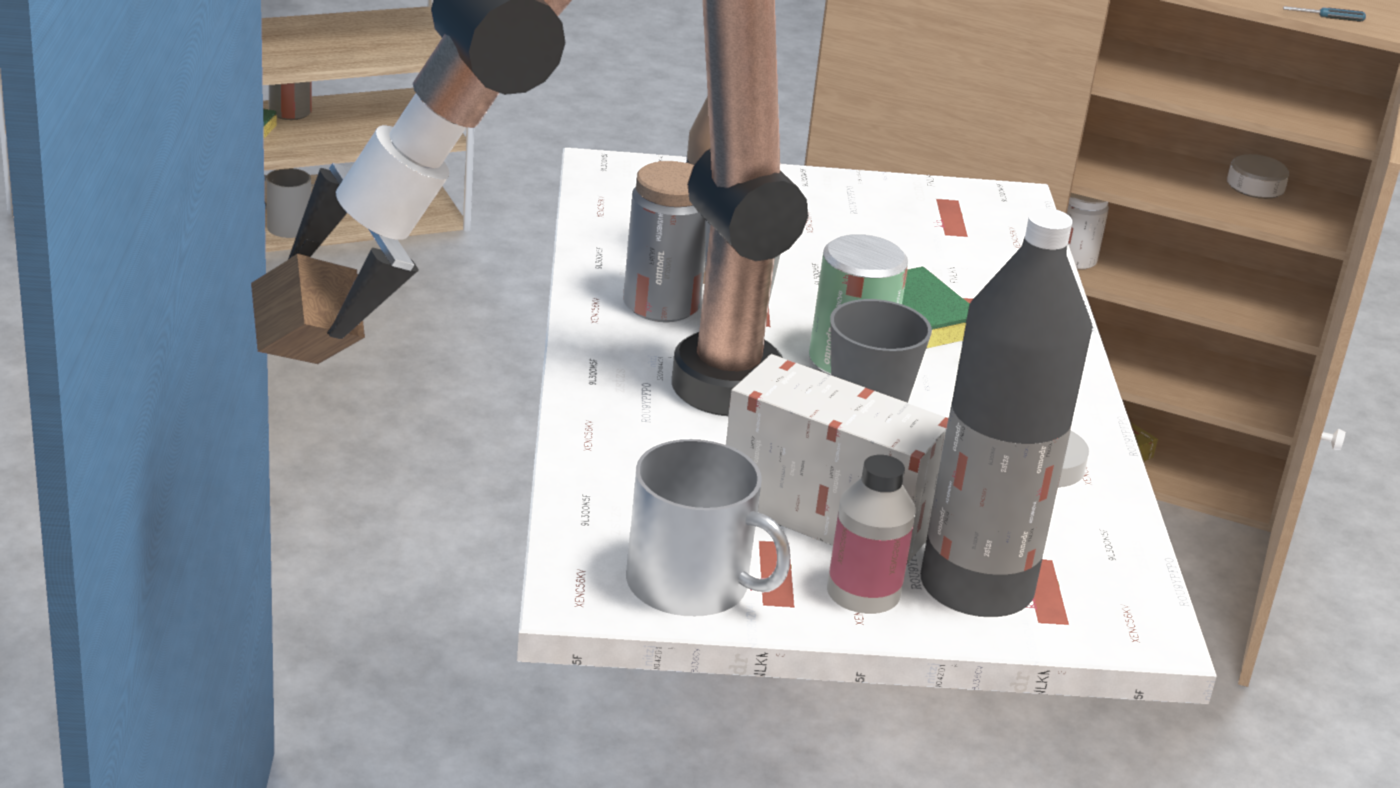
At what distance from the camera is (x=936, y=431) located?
1.600 m

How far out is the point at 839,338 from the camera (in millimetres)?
1734

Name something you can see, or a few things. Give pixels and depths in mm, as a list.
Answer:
- jar (664, 245): 1864 mm
- bottle (872, 539): 1539 mm

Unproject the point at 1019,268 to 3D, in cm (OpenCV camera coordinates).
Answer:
(22.0, -8.6, 146.5)

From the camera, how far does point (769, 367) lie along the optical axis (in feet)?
5.436

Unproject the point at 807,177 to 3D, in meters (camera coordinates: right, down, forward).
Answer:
(0.111, -0.223, 2.191)

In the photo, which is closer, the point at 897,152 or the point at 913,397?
the point at 913,397

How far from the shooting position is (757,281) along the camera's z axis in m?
1.742

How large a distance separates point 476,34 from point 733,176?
30.1cm

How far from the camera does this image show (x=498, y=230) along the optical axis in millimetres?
3860

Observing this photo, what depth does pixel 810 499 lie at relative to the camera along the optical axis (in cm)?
163.4

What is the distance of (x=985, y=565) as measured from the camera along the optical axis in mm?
1559

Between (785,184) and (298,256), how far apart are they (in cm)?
38.7

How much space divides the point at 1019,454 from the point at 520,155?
2733 millimetres

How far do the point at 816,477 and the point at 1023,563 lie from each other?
17.1 centimetres

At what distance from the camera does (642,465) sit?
61.13 inches

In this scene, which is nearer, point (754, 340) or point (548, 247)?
point (754, 340)
